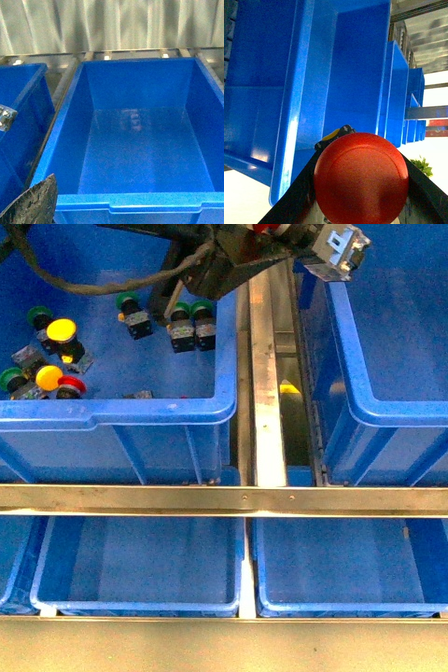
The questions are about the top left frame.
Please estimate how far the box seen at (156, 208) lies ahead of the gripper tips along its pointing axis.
Roughly 5.1 in ahead of the tips.
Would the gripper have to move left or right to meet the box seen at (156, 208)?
Right.
